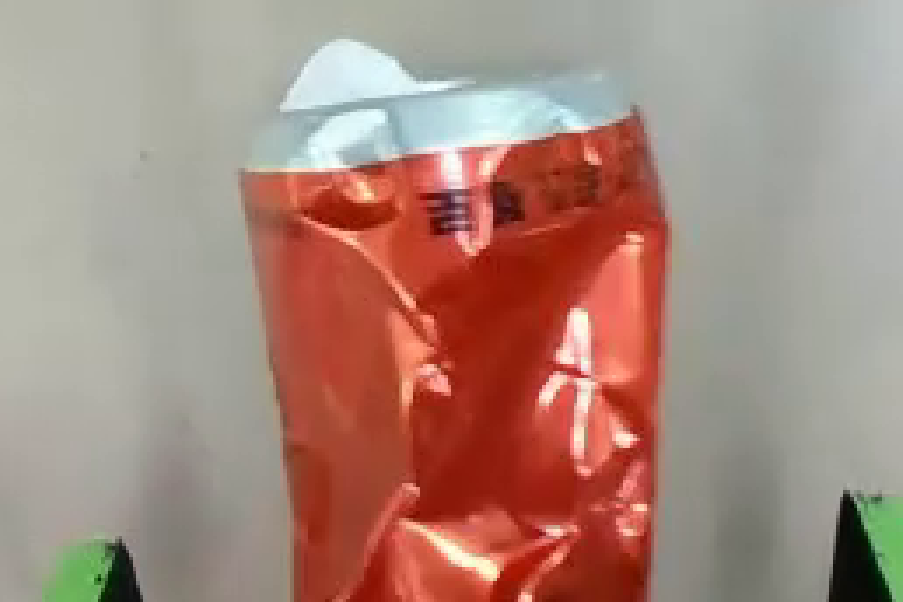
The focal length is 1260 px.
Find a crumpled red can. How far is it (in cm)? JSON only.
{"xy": [456, 481], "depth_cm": 14.7}
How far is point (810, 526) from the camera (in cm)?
19.0
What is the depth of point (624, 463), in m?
0.154
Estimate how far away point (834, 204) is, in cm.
18.0
